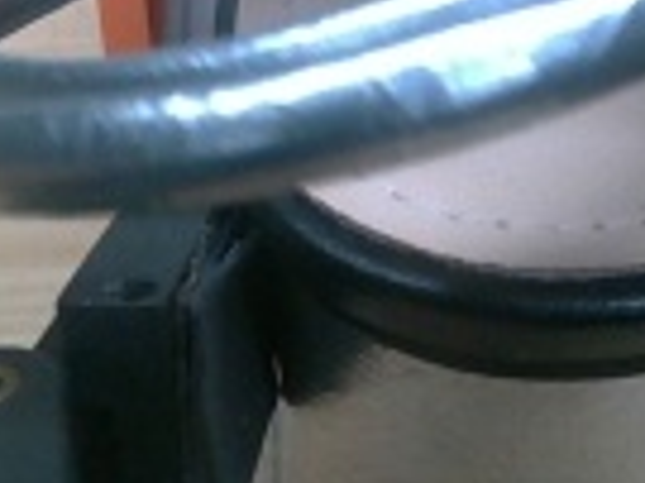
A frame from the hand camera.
Depth estimate for the surface at <360, 351>, please.
Answer:
about 81 mm
Please report the distance between the lens and the surface at <322, 131>.
Answer:
about 63 mm
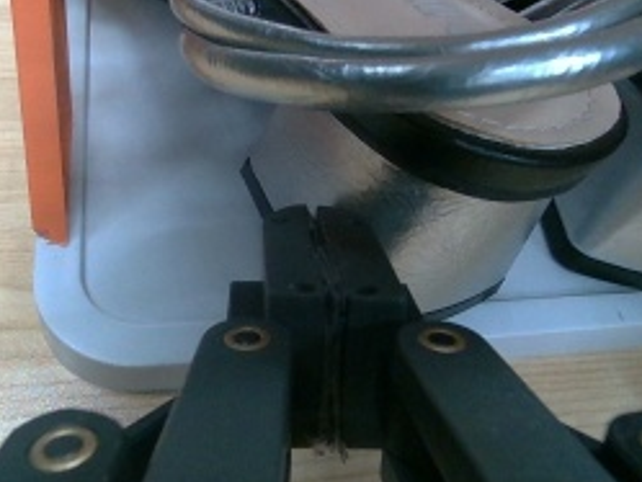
Depth estimate for the surface at <346, 42>, please.
Answer:
about 61 mm
Please report the distance between the lens and the surface at <529, 349>.
Answer:
about 137 mm
